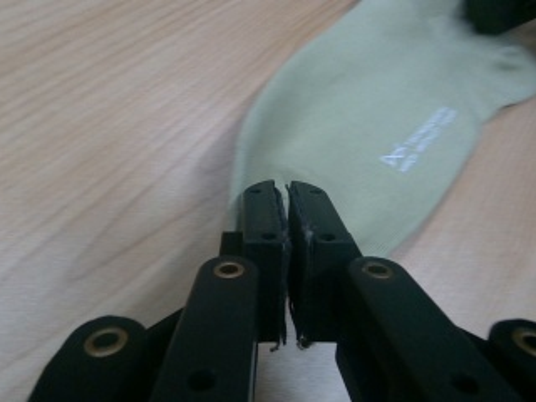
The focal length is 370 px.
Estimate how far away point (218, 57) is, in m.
0.147
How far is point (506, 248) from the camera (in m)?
0.128
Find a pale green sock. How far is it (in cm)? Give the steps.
Pixel: (369, 113)
Edge pixels: (296, 53), (448, 185)
Size in the image = sqrt((448 - 296)^2 + (185 - 53)^2) = 201 px
Physical size ≈ 7.7 cm
Depth = focal length * physical size / size in the image = 370 * 7.7 / 201 = 14.2 cm
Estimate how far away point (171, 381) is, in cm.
4.7
